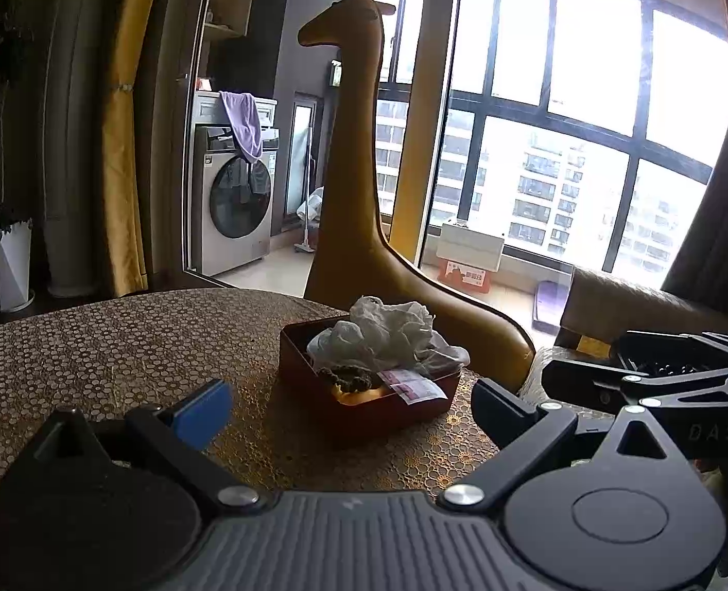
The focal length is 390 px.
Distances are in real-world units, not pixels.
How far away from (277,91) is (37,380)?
7.109 ft

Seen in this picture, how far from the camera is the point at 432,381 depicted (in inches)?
16.72

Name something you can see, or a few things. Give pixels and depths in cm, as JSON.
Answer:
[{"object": "pink-and-white packet", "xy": [412, 386], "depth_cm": 41.1}, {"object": "padded seat", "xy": [628, 303], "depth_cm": 73.5}, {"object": "red box", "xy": [350, 409], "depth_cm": 37.9}, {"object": "brown patterned table", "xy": [98, 339], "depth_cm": 49.3}]

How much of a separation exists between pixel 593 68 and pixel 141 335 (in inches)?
107.11

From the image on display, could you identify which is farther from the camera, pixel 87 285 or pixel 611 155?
pixel 611 155

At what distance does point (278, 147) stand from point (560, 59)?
6.359 ft

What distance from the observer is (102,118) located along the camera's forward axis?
119.0 cm

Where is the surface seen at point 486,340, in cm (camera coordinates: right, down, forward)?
(28.3, 10.5, 85.7)

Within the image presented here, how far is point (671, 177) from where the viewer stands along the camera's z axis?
1.858 meters

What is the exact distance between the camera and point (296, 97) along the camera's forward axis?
2.256 metres

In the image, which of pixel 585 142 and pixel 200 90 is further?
pixel 585 142

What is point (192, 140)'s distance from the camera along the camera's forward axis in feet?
5.021

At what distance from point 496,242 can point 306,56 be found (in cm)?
173.5

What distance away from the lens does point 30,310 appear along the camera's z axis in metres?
1.257

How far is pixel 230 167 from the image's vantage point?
6.018ft

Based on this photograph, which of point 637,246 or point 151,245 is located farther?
point 637,246

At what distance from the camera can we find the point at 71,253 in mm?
1389

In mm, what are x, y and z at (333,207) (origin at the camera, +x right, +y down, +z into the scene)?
(-76, -225, 968)
